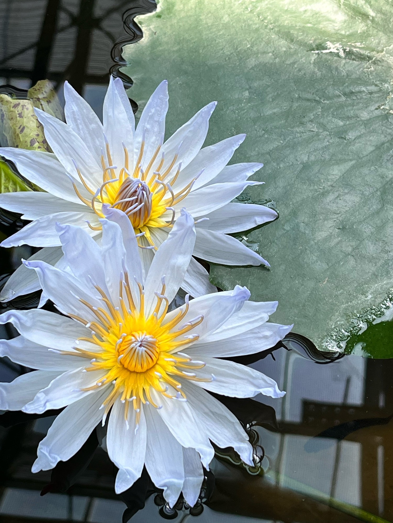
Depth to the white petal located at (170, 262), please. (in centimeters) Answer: 34.5 centimeters
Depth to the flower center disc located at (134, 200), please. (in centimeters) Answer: 36.6 centimeters
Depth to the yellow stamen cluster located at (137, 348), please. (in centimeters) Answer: 32.9 centimeters
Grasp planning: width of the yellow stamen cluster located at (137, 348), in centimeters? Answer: 6.9 centimeters
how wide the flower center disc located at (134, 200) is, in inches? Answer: 1.0 inches
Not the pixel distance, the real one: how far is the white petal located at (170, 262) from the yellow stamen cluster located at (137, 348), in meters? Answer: 0.046 meters
